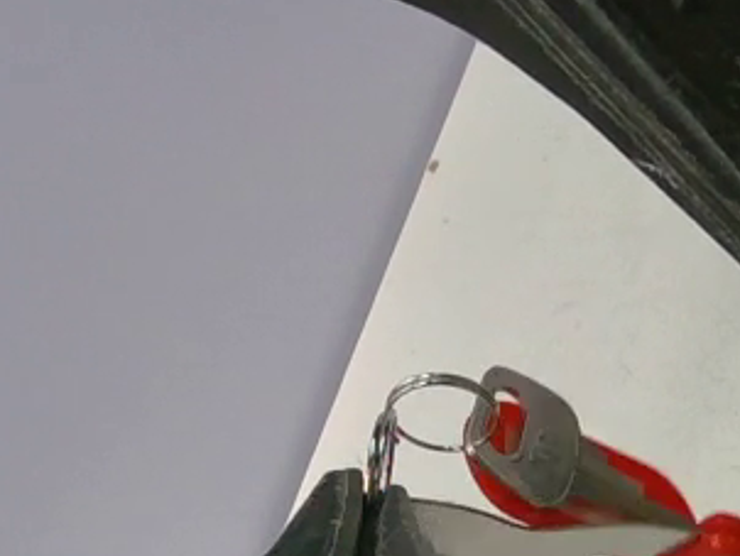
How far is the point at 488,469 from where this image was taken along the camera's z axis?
0.485 ft

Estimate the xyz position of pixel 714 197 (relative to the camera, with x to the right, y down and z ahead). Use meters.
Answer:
(0.043, -0.010, 0.122)

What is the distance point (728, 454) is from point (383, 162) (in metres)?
0.468

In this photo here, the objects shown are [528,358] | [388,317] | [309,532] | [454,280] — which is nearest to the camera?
[309,532]

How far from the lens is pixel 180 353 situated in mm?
765

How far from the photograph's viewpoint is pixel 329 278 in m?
0.841

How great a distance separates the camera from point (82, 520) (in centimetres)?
71.8

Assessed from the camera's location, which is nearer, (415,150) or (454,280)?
(454,280)

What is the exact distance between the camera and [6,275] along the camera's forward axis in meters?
0.698

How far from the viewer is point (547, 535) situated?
14.5 cm

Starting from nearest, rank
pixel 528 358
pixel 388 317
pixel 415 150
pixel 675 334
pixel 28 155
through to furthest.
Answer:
pixel 675 334 < pixel 528 358 < pixel 28 155 < pixel 388 317 < pixel 415 150

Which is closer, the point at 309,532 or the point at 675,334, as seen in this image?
the point at 309,532

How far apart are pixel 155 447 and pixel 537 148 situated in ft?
1.239

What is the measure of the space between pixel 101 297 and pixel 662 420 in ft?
1.391

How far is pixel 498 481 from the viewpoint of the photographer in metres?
0.147

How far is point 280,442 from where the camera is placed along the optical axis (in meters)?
0.809

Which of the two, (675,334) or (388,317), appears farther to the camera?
(388,317)

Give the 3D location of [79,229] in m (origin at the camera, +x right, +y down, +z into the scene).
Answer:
(-0.215, -0.035, 0.728)

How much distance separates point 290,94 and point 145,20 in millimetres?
130

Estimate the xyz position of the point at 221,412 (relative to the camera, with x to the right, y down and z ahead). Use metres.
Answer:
(-0.120, 0.110, 0.782)

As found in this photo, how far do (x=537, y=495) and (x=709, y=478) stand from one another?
38.0cm

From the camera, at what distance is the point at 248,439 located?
794 mm

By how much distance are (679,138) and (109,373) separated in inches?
26.10
